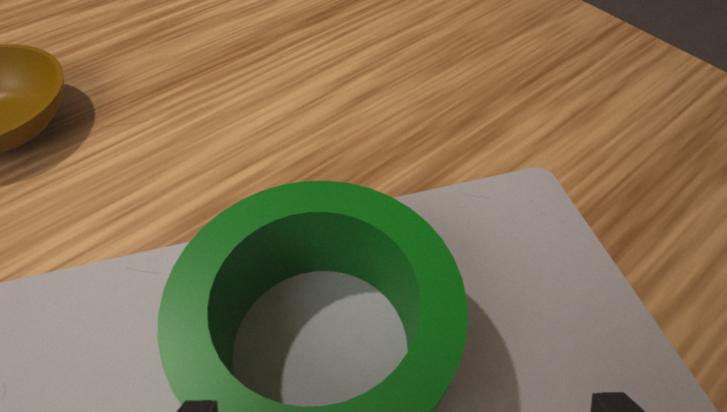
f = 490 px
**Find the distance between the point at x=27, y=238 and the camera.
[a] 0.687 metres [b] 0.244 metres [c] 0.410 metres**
b

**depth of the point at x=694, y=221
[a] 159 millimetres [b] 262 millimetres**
b

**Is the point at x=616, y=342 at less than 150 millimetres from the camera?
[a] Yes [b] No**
b

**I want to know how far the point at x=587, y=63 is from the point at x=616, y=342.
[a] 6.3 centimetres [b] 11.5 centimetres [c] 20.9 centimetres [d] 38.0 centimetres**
c

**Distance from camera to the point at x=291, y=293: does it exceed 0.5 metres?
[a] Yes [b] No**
b

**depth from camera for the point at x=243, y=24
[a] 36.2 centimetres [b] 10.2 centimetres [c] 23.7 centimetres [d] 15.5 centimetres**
a

